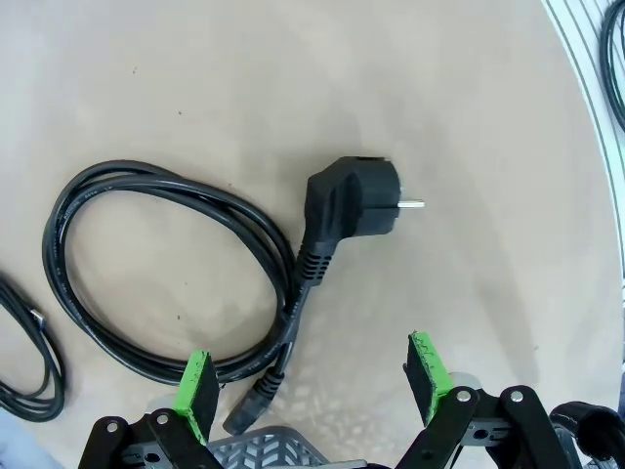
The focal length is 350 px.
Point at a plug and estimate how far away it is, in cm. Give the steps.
Position in the image: (353, 197)
Opposite edges: (311, 176), (355, 235)
Size in pixels = sqrt((355 - 311)^2 + (235 - 176)^2) = 74 px
Actual size: about 3.3 cm
Depth = focal length * actual size / size in pixels = 350 * 3.3 / 74 = 15.6 cm
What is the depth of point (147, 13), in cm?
14.7
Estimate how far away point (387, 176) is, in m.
0.15
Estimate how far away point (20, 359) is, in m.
0.22
